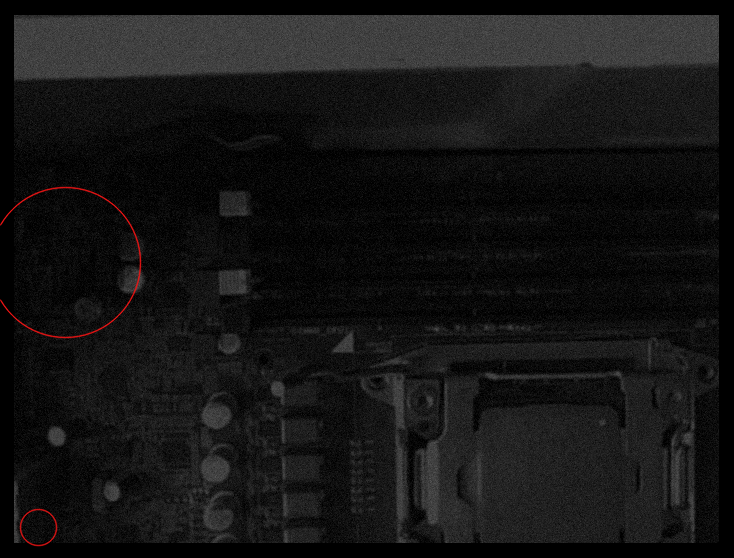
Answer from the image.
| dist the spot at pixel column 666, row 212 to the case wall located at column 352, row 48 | 16.7 cm |
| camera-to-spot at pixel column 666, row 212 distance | 20.7 cm |
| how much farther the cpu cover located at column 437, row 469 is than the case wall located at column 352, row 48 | 14.4 cm |
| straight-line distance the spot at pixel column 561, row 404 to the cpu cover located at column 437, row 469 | 3.8 cm |
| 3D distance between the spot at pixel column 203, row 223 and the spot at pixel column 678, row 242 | 13.2 cm |
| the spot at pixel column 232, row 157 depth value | 21.2 cm |
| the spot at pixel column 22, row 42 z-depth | 6.4 cm |
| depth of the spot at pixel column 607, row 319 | 21.0 cm |
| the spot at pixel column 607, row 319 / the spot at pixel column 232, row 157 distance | 11.4 cm |
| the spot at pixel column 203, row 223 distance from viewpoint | 21.0 cm |
